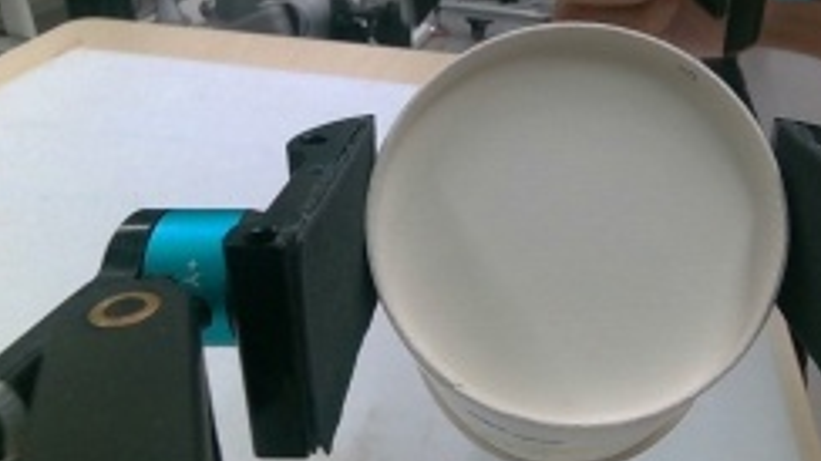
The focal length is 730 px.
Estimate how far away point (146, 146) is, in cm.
45.2
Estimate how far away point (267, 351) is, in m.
0.074
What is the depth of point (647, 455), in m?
0.276
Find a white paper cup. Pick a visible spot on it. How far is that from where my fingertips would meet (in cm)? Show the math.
Where the fingertips would meet: pixel (574, 206), depth ≈ 11.2 cm
White paper cup: pixel (580, 200), depth ≈ 8.8 cm
Forward = object depth - fingertip depth = 8.8 - 11.2 = -2.4 cm
Right of the fingertips ≈ -0.2 cm
Down from the fingertips ≈ -0.2 cm
Total distance = sqrt(forward^2 + right^2 + down^2) = sqrt((-2.4)^2 + (-0.2)^2 + (-0.2)^2) = 2.4 cm
